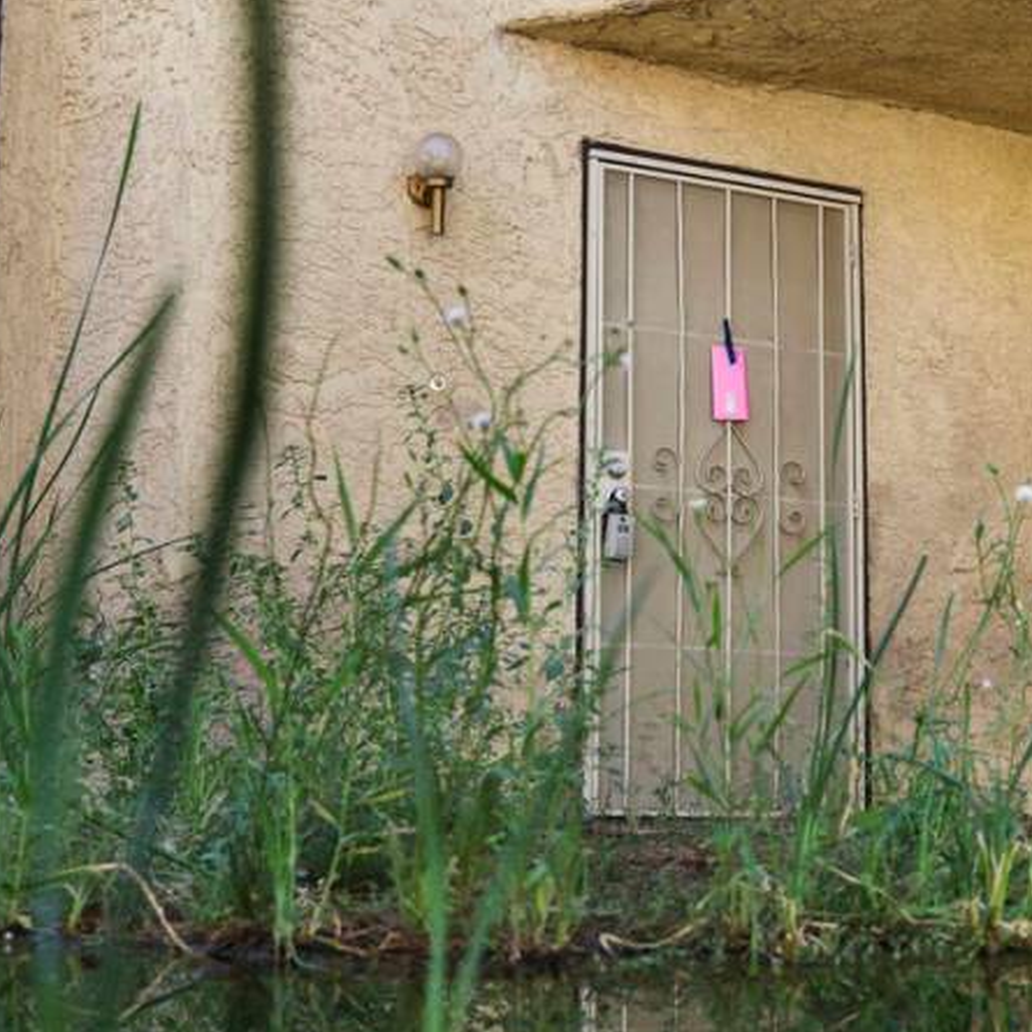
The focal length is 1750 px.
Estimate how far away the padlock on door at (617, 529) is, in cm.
510.4
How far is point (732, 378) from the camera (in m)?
5.387
